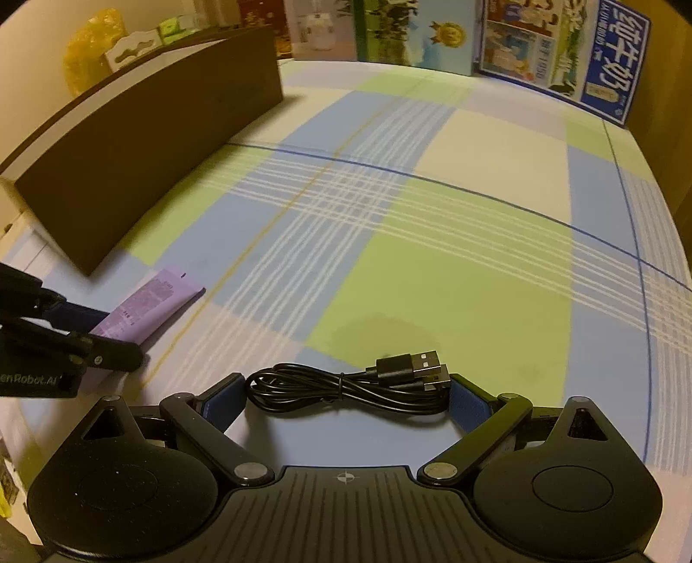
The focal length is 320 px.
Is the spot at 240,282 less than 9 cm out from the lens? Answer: No.
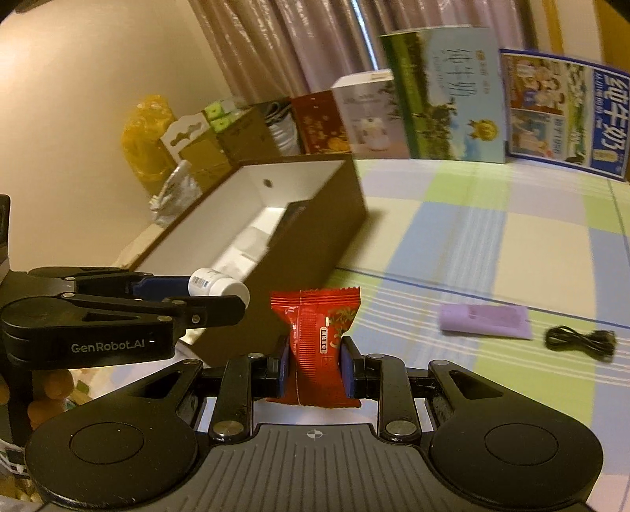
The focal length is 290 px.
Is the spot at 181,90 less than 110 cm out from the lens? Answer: No.
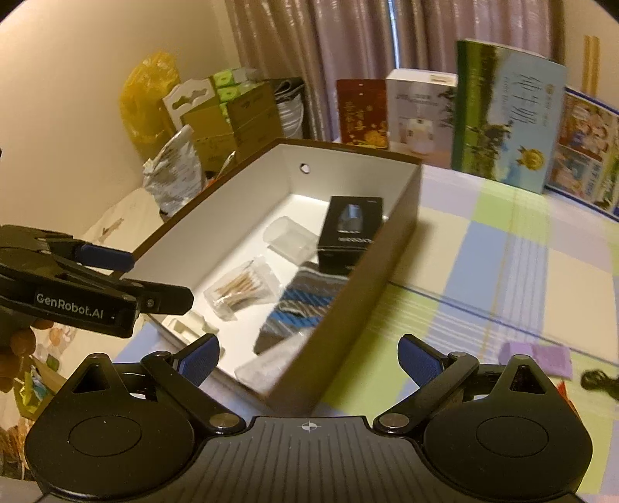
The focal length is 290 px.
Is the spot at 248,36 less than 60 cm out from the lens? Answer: No.
